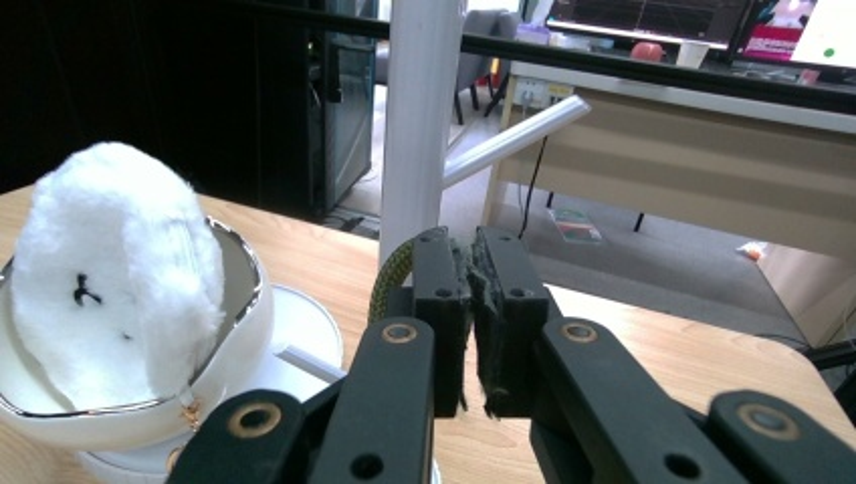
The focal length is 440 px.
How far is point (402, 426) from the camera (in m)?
0.053
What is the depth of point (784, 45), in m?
1.385
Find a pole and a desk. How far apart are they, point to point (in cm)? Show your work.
Pole: at (418, 111), depth ≈ 12.5 cm
Desk: at (707, 172), depth ≈ 130.9 cm
Gap in the image plane ≈ 86.2 cm
Depth gap = 130.9 − 12.5 = 118.4 cm
Distance = √(gap in the image plane² + depth gap²) = √(86.2² + 118.4²) = 146.5 cm
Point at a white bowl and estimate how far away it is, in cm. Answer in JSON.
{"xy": [152, 414], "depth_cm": 19.7}
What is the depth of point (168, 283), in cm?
18.0
